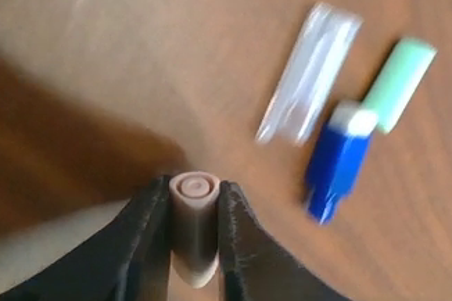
How far does the small tan pen cap @ <194, 224> lie from the point of view of this shot? Measure in mm. approximately 129 millimetres
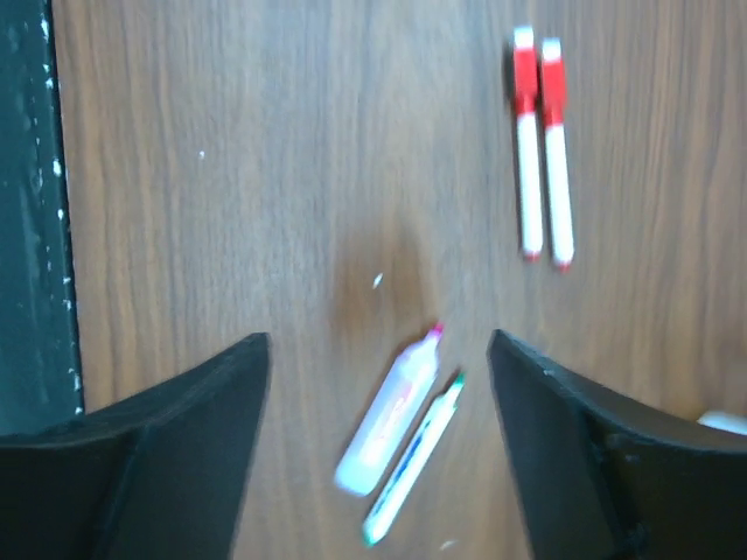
How far does the pale highlighter @ <385, 426> lie from the point of view of this shot? Measure in mm. approximately 244 millimetres
